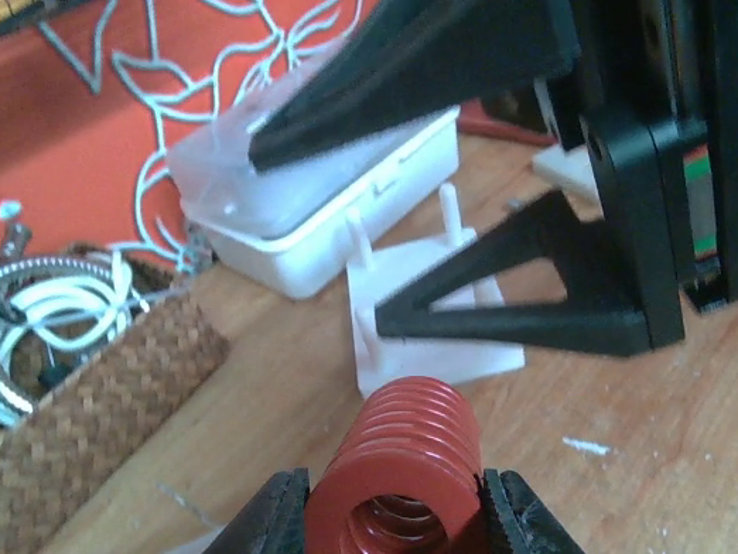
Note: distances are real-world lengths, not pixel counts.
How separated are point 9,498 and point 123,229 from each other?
0.927 ft

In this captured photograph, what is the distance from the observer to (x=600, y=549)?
281 millimetres

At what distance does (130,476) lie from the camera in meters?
0.398

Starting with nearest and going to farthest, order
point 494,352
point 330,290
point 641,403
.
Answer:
1. point 641,403
2. point 494,352
3. point 330,290

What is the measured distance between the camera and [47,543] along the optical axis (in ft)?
1.217

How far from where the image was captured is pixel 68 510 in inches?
14.62

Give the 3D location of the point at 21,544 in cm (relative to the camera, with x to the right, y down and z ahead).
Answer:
(-22.3, 17.2, 35.1)

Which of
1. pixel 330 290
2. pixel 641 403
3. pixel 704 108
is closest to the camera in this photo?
pixel 704 108

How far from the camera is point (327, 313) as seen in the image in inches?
19.03

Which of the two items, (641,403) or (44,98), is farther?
(44,98)

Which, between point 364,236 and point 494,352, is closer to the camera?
point 494,352

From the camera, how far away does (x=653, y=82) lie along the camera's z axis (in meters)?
0.113

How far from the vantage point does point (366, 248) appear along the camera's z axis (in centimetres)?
47.6

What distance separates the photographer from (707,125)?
0.109 metres

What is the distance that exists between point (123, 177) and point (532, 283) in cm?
39.4

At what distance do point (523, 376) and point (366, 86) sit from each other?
0.309 meters

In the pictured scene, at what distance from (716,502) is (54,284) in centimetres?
46.0

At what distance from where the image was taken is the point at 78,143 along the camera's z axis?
0.507m

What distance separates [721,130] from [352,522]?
0.338ft

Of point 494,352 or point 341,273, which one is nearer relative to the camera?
point 494,352

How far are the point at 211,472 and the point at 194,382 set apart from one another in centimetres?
7.5

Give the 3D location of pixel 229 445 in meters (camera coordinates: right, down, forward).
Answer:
(-0.101, 0.122, 0.398)

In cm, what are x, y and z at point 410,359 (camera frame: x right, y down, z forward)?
(3.0, 6.0, 39.9)
